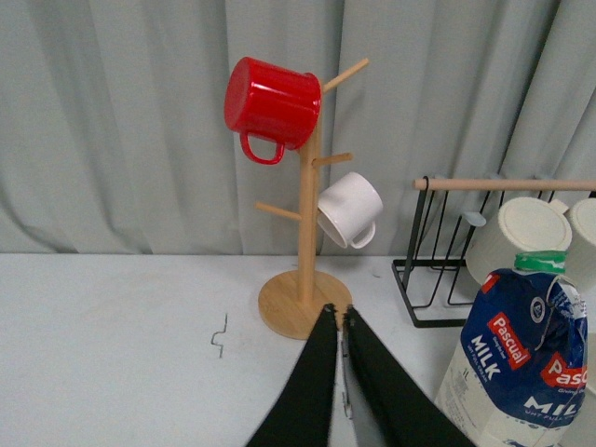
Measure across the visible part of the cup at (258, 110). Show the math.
Actual size: about 8.8 cm
Edges: (225, 102), (315, 126)
Size in the image = sqrt((315 - 225)^2 + (126 - 102)^2) = 93 px
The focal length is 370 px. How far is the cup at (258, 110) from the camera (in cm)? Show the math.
Depth = focal length * actual size / size in the image = 370 * 8.8 / 93 = 35.0 cm
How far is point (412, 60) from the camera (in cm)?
41.5
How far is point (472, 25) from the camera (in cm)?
40.8
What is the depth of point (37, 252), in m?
0.600
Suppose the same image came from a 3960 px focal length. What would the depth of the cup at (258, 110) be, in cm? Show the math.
Depth = focal length * actual size / size in the image = 3960 * 8.8 / 93 = 374.7 cm
